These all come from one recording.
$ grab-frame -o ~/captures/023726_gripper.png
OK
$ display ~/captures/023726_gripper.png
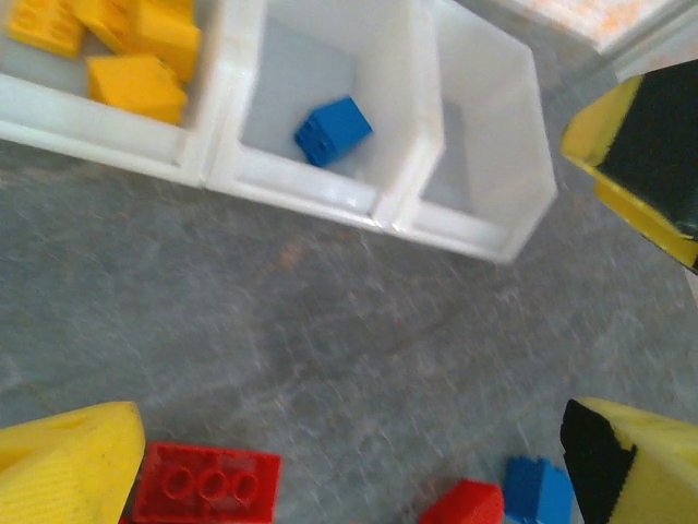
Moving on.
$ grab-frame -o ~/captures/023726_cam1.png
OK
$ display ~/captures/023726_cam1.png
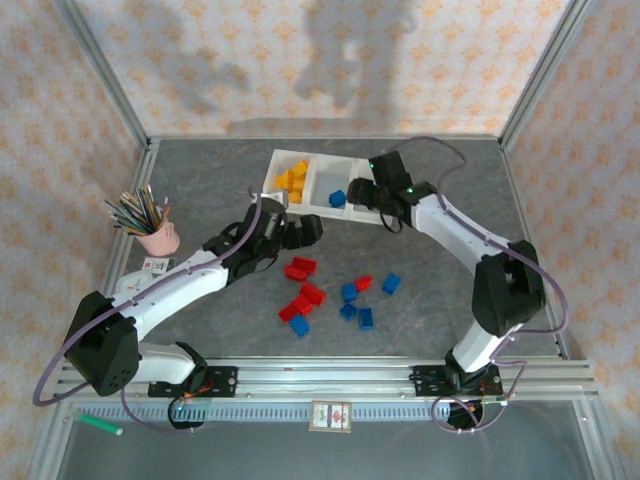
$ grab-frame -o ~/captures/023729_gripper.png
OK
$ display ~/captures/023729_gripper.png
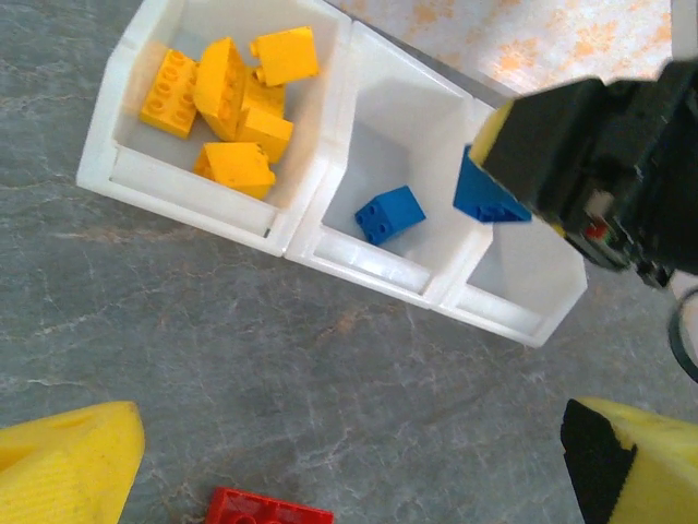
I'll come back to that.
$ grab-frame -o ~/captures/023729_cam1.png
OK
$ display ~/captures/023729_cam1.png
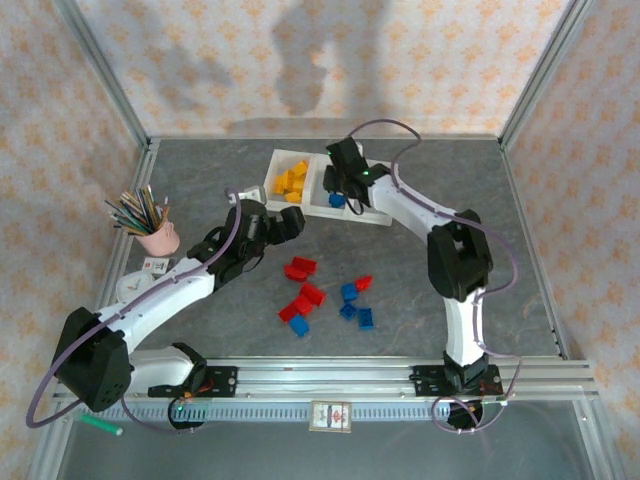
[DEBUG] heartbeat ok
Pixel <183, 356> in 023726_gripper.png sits 23.3 cm from the camera.
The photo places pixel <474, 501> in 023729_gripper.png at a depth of 31.1 cm.
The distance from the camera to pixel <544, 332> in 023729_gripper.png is 36.0 cm.
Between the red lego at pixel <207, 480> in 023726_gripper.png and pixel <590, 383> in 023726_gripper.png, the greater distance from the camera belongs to pixel <590, 383> in 023726_gripper.png.
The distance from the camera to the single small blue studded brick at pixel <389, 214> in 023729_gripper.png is 32.4 cm.
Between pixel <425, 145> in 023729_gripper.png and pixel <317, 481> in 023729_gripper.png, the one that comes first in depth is pixel <317, 481> in 023729_gripper.png.
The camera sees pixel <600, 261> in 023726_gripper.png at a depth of 46.6 cm.
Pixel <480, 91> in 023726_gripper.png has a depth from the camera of 38.8 cm.
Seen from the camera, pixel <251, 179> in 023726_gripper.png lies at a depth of 24.4 cm.
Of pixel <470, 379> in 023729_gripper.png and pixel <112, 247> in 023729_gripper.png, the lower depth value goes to pixel <112, 247> in 023729_gripper.png.
